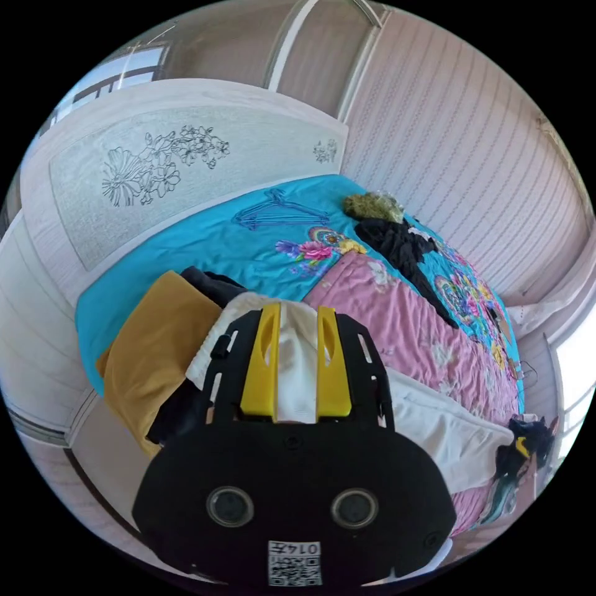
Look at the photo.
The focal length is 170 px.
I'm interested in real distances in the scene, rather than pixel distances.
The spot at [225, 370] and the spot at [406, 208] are 2330 millimetres apart.
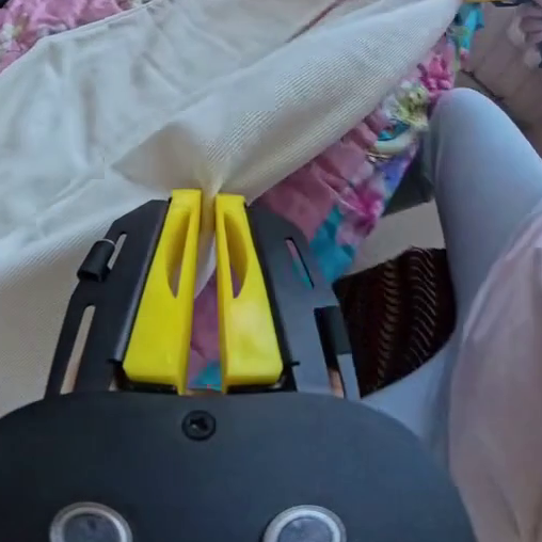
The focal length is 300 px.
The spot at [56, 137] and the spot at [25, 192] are 107 millimetres apart.
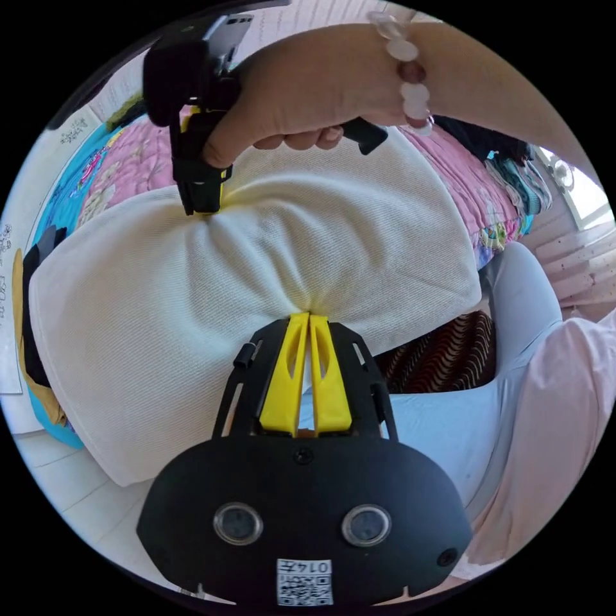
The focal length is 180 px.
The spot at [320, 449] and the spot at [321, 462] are 4 millimetres apart.
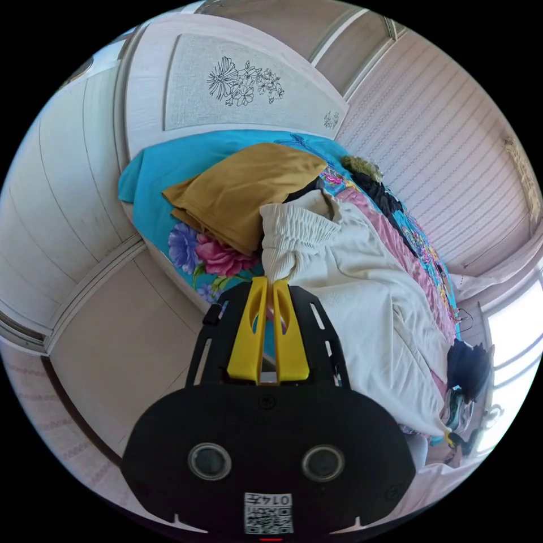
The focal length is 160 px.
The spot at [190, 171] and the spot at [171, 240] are 240 millimetres apart.
